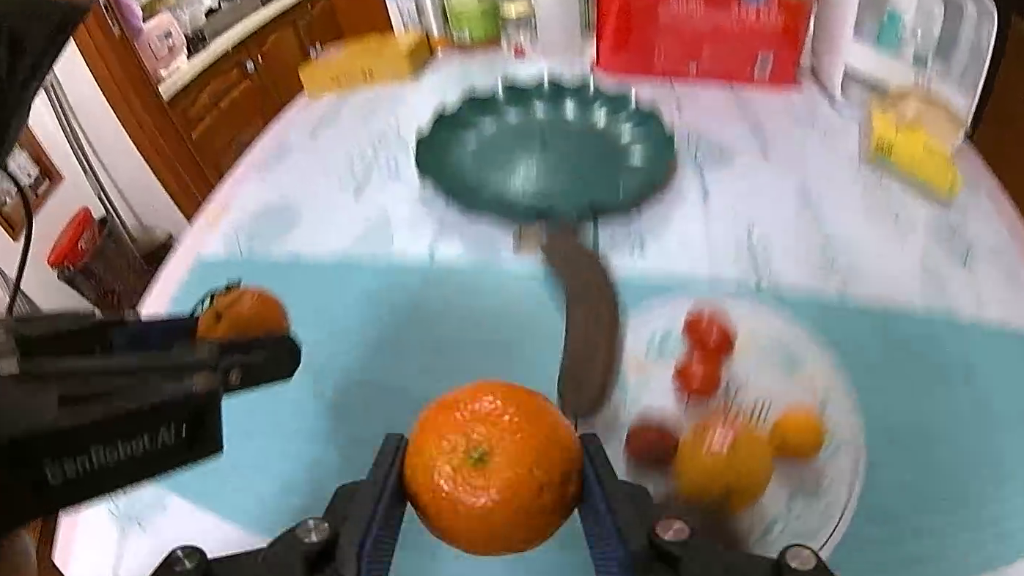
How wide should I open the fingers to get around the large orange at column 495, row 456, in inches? Something like 1.7 in.
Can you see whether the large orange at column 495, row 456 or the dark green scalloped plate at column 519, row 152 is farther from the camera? The dark green scalloped plate is further.
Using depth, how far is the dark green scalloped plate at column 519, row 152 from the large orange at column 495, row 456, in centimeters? Approximately 35.7 cm.
